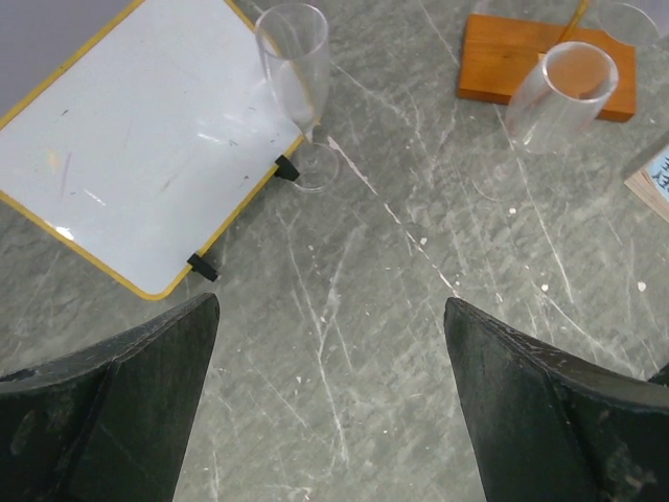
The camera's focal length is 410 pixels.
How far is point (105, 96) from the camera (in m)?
0.390
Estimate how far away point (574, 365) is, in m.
0.085
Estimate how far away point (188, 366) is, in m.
0.121
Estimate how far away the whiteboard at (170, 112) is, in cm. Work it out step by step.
True size ≈ 29.3 cm
Opposite edges: (61, 239), (247, 25)
Size in pixels = √((247 - 61)² + (239 - 25)²) = 284 px
Distance = focal length × true size / size in pixels = 410 × 29.3 / 284 = 42.3 cm
